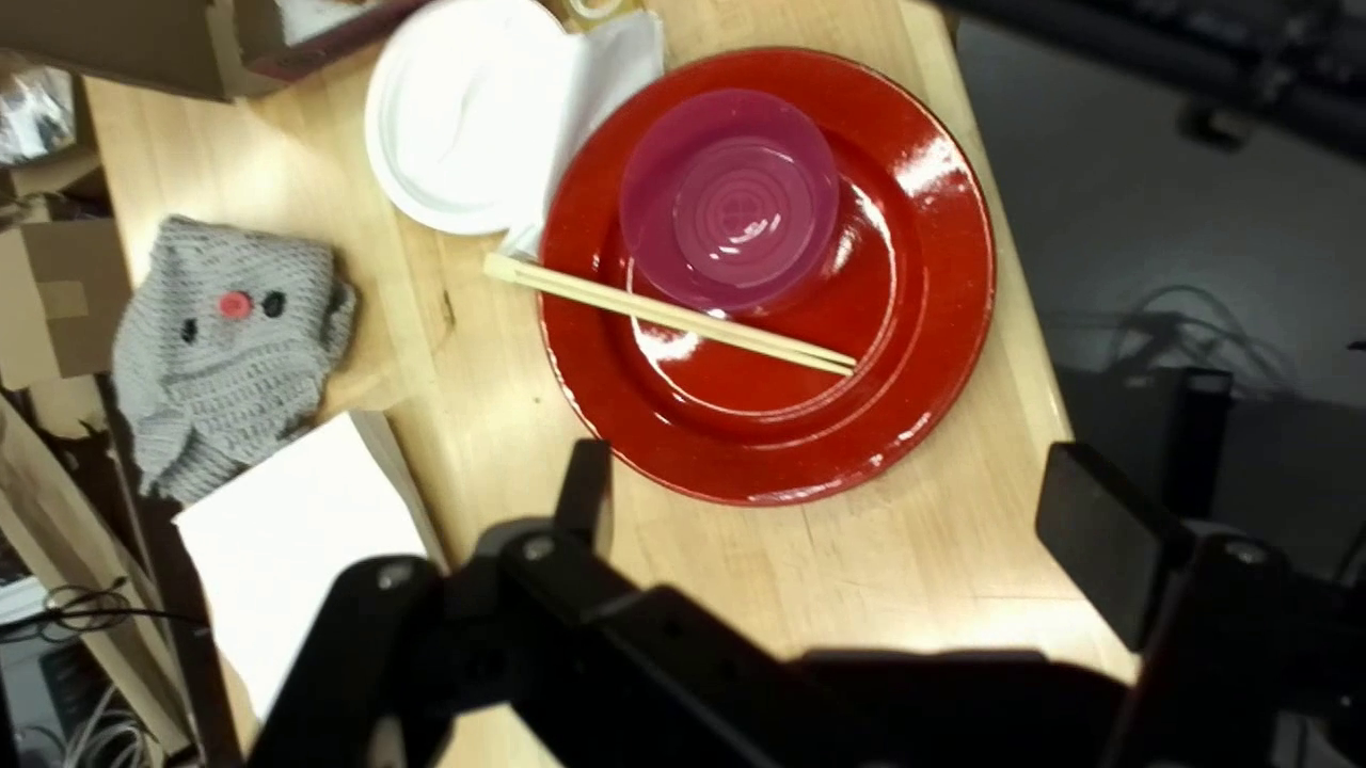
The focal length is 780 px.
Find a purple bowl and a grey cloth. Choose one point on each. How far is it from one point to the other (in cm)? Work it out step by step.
Purple bowl: pixel (732, 179), depth ≈ 45.4 cm
Grey cloth: pixel (220, 374), depth ≈ 52.7 cm
Offset in the image plane ≈ 35.8 cm
Depth offset = 52.7 − 45.4 = 7.3 cm
Distance = √(offset in the image plane² + depth offset²) = √(35.8² + 7.3²) = 36.5 cm
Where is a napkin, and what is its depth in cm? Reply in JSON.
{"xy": [495, 89], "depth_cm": 48.7}
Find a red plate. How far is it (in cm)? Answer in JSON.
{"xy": [751, 430], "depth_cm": 45.2}
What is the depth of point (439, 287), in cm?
52.0
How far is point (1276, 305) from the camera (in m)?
1.060
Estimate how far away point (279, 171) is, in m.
0.548
